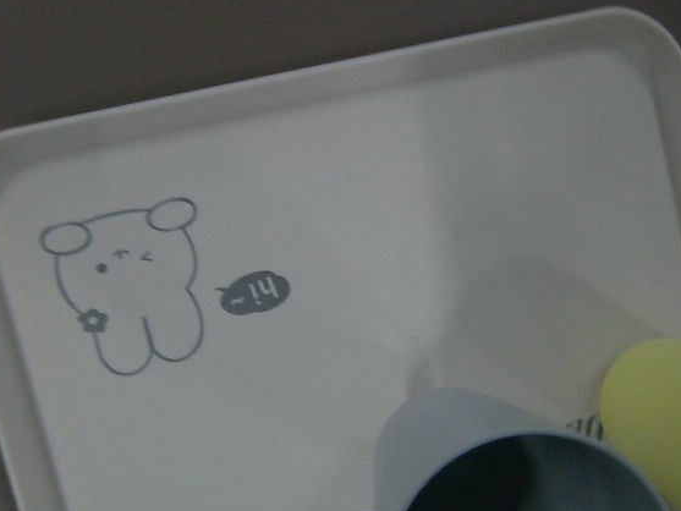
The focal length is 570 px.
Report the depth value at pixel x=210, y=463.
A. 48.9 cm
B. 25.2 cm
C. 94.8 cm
B.
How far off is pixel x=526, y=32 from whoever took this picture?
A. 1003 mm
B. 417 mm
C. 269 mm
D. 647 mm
C.
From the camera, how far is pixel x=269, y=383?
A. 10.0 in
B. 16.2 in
A.
